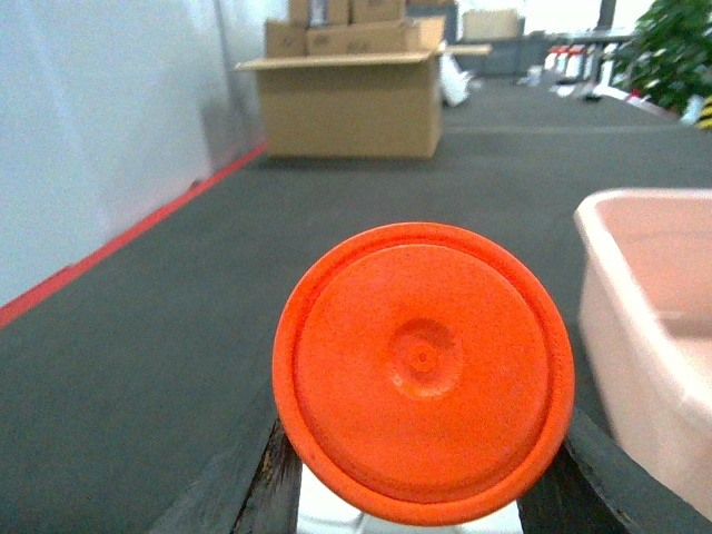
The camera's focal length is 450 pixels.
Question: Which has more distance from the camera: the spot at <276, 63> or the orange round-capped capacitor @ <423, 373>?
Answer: That would be the spot at <276, 63>.

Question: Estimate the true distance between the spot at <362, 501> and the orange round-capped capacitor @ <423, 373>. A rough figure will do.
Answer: Around 2 centimeters.

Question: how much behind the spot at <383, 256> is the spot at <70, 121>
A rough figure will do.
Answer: The gap is 66 centimeters.

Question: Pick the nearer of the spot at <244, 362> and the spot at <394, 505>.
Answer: The spot at <394, 505> is closest.

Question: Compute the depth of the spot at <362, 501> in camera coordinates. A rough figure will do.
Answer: Somewhere near 7 centimeters.

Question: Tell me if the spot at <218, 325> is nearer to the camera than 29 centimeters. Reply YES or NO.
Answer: NO

